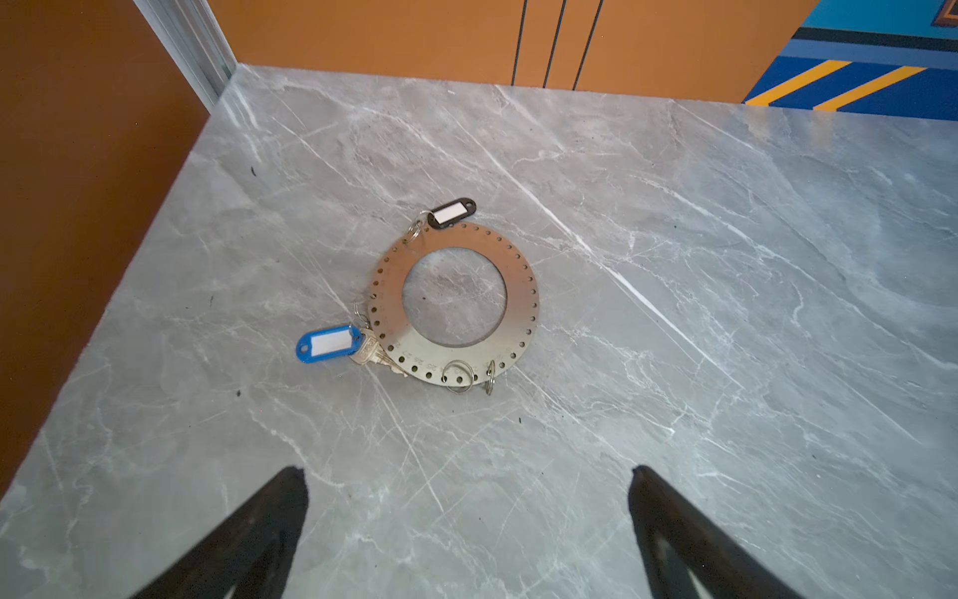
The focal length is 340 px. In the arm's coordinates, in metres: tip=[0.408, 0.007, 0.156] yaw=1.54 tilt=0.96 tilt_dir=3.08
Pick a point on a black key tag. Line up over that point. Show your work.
Black key tag: at (452, 210)
Spot straight below the gripper: (454, 487)
Gap right in the picture ≈ -0.004 m
Gap up in the picture ≈ 0.212 m
Picture right, in the arm's axes = (cos(yaw), sin(yaw)) = (cos(1.54), sin(1.54)) = (0.031, 1.000)
Picture up, in the arm's axes = (-sin(yaw), cos(yaw)) = (-1.000, 0.031)
Move = gap right × picture right + gap up × picture up = -0.004 × (0.031, 1.000) + 0.212 × (-1.000, 0.031) = (-0.212, 0.003) m
Goal = tip + move = (0.408, 0.007) + (-0.212, 0.003) = (0.196, 0.010) m
Length of the move = √((-0.212)² + 0.003²) = 0.212 m
Lined up before moving (within 0.02 m)? 0.212 ≥ 0.02, so no
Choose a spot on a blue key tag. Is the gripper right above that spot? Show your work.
Blue key tag: at (328, 343)
Spot straight below the gripper: (454, 487)
Gap right in the picture ≈ -0.097 m
Gap up in the picture ≈ 0.091 m
Picture right, in the arm's axes = (cos(yaw), sin(yaw)) = (cos(1.54), sin(1.54)) = (0.031, 1.000)
Picture up, in the arm's axes = (-sin(yaw), cos(yaw)) = (-1.000, 0.031)
Move = gap right × picture right + gap up × picture up = -0.097 × (0.031, 1.000) + 0.091 × (-1.000, 0.031) = (-0.094, -0.094) m
Goal = tip + move = (0.408, 0.007) + (-0.094, -0.094) = (0.314, -0.087) m
Length of the move = √((-0.094)² + (-0.094)²) = 0.133 m
Lined up (within 0.02 m)? 0.133 ≥ 0.02, so no
